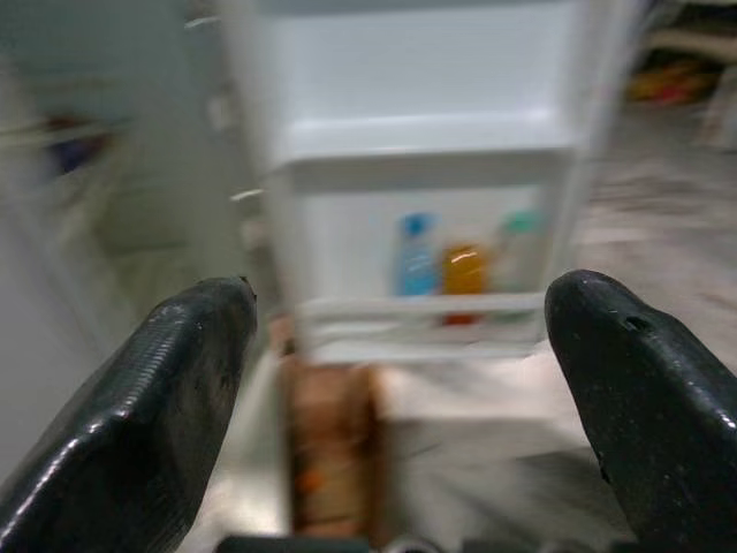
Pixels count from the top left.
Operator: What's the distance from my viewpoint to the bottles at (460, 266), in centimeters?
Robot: approx. 56.6 centimetres
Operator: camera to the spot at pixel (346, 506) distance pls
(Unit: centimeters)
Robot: approx. 84.3 centimetres
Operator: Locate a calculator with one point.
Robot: I can't spot any calculator.
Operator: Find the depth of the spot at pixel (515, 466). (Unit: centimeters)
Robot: approx. 89.8 centimetres
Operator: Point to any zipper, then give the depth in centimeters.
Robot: The camera can't see the zipper from here.
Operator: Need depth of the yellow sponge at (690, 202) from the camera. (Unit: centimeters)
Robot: I can't find the yellow sponge in this picture.
